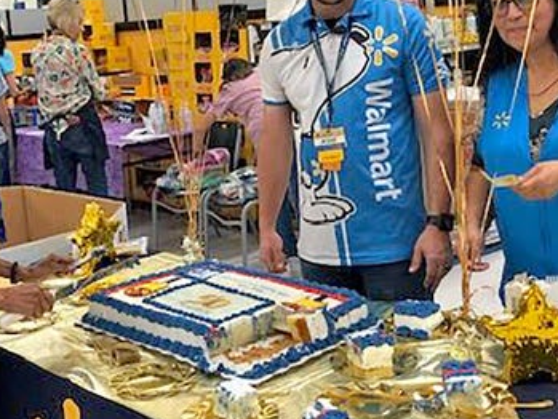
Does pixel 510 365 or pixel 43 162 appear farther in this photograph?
pixel 43 162

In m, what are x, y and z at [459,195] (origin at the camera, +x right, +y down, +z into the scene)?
(0.36, -0.03, 1.68)

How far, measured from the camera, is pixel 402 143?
212 cm

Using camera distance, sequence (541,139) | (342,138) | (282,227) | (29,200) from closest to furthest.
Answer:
(541,139), (342,138), (29,200), (282,227)

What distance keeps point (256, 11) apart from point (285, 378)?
5.65 metres

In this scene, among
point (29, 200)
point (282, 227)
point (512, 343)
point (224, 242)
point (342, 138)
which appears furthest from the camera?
point (224, 242)

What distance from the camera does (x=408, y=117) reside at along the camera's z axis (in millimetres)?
2140

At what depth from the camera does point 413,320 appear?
166 cm

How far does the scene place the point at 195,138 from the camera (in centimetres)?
505

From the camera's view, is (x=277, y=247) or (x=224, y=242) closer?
(x=277, y=247)

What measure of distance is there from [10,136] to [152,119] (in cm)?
114

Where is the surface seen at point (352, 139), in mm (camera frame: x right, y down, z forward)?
(184, -176, 2108)

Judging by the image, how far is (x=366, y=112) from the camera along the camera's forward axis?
209 centimetres

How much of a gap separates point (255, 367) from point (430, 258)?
2.36ft

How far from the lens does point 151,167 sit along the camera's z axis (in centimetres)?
657

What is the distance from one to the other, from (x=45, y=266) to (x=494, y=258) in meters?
3.65

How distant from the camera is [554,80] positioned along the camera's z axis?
69.7 inches

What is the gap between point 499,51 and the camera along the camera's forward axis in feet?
6.13

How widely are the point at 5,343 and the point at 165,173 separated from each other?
4.05 metres

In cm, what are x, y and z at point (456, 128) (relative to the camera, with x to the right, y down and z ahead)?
(35, -16, 165)

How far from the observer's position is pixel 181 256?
2.27 m

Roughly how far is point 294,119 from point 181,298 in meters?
0.74
